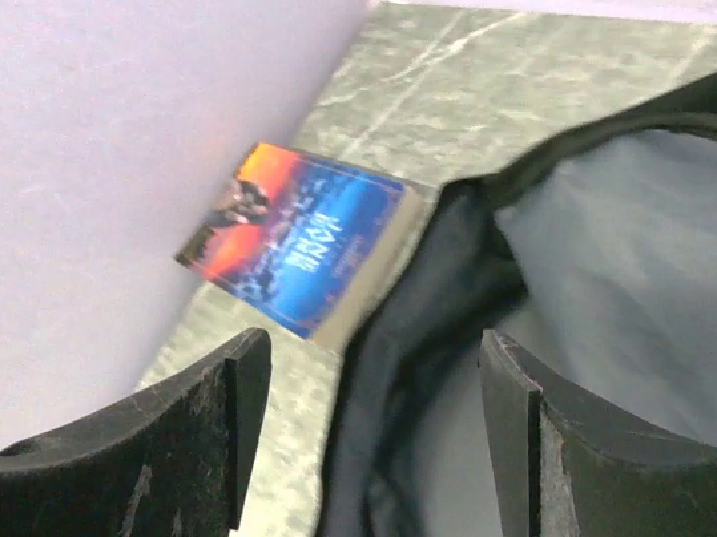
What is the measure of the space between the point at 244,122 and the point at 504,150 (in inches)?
10.86

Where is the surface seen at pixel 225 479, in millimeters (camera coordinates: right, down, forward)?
(-25, 40, 112)

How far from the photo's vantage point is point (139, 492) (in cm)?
7.6

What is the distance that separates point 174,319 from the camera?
602 millimetres

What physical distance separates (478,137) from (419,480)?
0.274m

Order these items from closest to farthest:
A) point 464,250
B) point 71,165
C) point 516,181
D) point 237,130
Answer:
point 516,181
point 464,250
point 71,165
point 237,130

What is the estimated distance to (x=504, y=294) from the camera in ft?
1.208

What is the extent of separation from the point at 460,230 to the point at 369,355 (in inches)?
3.78

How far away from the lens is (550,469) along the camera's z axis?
0.260 feet

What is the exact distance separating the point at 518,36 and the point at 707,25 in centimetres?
14.9

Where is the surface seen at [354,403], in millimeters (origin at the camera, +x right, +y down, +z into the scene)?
(-2, 72, 308)

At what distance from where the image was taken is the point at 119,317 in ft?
1.870

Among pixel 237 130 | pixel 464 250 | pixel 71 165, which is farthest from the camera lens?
pixel 237 130

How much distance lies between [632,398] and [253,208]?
38.6 cm

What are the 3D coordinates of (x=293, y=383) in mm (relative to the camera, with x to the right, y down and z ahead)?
(-52, 94, 473)

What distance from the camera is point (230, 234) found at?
54.8 cm

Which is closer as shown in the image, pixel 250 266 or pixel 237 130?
pixel 250 266

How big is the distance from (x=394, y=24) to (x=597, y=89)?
24.8cm

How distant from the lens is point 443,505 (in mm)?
337

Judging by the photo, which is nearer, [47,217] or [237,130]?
[47,217]

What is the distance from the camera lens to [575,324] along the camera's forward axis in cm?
27.8

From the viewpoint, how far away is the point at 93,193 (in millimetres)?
519

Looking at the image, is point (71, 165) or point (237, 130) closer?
point (71, 165)
